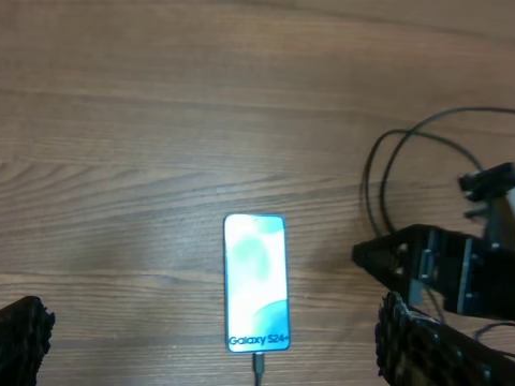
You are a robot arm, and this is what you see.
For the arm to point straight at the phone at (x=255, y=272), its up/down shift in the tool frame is 19.5 cm down.
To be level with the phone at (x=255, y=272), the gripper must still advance 26.1 cm.
